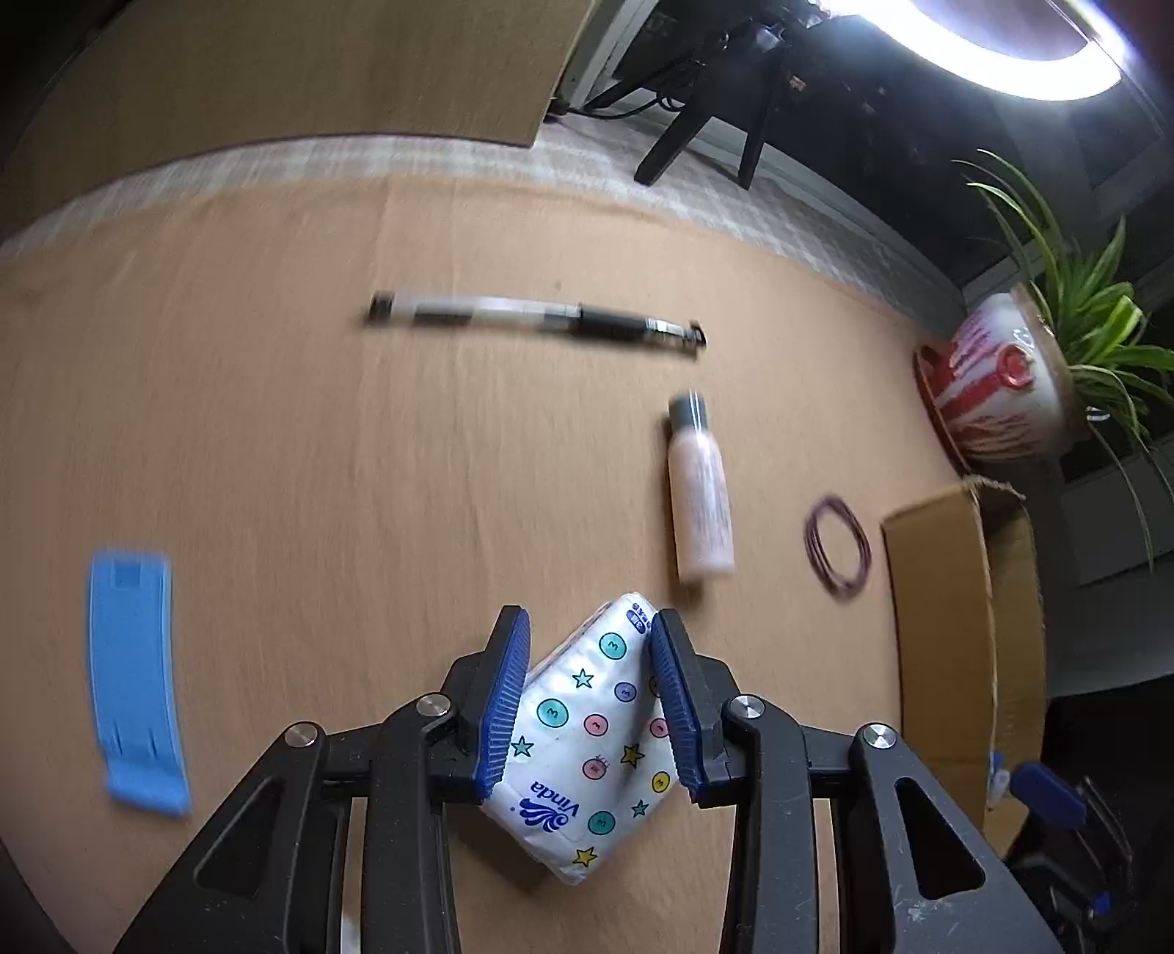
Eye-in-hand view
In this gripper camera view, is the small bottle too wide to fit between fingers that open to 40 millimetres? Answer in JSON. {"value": false}
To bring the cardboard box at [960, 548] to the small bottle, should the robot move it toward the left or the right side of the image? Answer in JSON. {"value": "left"}
